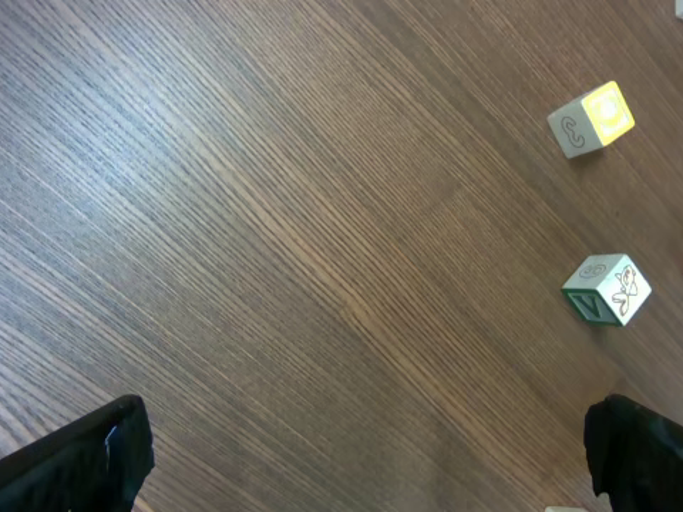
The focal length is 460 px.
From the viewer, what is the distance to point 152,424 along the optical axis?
21.6 cm

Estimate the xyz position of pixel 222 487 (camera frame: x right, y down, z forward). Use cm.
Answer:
(-5.6, 10.9, 22.1)

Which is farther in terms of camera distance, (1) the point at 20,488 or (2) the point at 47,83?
(2) the point at 47,83

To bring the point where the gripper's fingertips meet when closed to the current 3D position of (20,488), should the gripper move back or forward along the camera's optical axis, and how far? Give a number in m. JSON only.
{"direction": "back", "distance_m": 0.029}

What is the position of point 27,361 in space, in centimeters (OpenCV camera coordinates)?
(-13.3, 4.5, 20.6)

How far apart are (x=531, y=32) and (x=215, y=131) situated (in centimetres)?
20.4

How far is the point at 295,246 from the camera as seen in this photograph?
23.6 cm

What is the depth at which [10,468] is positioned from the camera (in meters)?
0.067

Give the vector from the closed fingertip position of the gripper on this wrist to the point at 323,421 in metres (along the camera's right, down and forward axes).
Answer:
(-0.015, 0.050, 0.139)

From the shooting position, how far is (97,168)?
0.710 feet

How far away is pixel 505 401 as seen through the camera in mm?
260

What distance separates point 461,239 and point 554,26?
15.6cm

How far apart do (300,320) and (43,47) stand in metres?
0.169

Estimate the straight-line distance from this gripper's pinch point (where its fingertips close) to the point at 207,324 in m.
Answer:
0.146

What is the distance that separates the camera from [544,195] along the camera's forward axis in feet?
0.905

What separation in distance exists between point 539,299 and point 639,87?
0.168 m

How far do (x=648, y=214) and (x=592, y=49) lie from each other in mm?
116

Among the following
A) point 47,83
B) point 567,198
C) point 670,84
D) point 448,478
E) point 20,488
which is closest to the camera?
point 20,488

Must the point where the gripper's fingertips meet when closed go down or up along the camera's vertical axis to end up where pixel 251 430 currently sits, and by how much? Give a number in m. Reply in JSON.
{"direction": "down", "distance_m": 0.050}

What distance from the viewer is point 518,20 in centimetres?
27.9

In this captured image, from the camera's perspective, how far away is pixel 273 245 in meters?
0.234

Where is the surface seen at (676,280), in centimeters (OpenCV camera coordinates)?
(23.0, 1.7, 29.9)

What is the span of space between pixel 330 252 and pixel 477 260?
0.086 meters

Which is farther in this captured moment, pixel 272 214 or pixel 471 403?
pixel 471 403

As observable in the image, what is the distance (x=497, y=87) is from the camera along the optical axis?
272 mm

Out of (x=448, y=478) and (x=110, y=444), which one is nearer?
(x=110, y=444)

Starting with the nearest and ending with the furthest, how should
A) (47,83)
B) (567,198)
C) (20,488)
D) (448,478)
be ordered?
(20,488) → (47,83) → (448,478) → (567,198)
